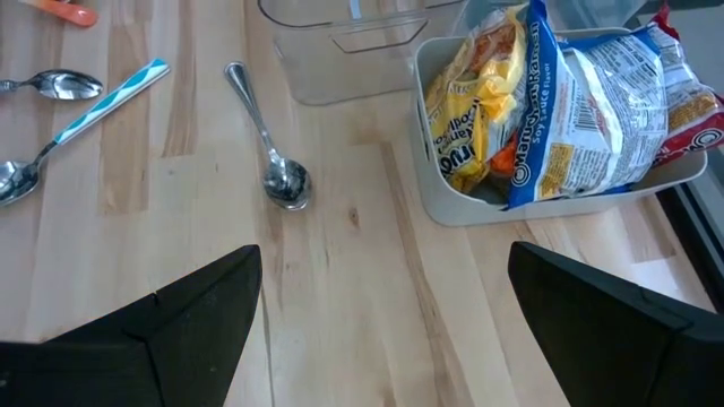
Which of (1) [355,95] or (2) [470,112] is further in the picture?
(1) [355,95]

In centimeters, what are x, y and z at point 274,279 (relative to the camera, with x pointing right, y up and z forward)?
(-6.8, -6.3, 29.4)

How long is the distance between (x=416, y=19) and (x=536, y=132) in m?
0.12

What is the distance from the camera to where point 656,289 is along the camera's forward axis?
0.985ft

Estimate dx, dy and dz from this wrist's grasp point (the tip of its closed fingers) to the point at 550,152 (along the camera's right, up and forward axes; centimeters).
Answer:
(10.9, 4.9, 12.1)

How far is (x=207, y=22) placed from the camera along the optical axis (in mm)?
393

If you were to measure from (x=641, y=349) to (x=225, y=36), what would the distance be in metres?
0.42

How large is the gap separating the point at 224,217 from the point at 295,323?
0.11 m

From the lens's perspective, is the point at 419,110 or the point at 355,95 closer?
the point at 419,110

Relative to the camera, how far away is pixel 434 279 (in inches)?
11.74

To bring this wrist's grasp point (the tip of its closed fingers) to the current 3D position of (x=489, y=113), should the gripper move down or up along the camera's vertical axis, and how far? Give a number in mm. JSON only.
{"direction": "up", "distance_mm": 74}

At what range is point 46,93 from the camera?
342mm

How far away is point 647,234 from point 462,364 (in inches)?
7.97

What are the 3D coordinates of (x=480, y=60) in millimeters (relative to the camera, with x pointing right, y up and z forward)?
(83, 96, 253)

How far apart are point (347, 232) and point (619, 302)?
24.9 centimetres

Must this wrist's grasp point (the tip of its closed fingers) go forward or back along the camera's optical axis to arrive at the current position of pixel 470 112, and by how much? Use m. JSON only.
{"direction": "forward", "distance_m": 0.140}

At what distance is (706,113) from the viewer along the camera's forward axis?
0.24 meters

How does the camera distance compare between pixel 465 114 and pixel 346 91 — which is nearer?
pixel 465 114

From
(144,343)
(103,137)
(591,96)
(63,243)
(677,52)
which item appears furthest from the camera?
(103,137)

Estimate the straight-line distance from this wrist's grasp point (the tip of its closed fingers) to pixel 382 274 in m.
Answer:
0.19

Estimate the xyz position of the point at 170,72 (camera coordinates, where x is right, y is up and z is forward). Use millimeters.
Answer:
(-190, 128, 366)

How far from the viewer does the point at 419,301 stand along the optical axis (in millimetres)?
291

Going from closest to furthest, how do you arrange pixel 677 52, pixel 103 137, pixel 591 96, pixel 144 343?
pixel 144 343 < pixel 591 96 < pixel 677 52 < pixel 103 137

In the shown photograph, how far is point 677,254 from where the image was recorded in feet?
1.02

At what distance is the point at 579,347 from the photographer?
3.10 inches

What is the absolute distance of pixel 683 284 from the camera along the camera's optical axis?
0.30 metres

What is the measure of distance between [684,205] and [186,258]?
0.42 metres
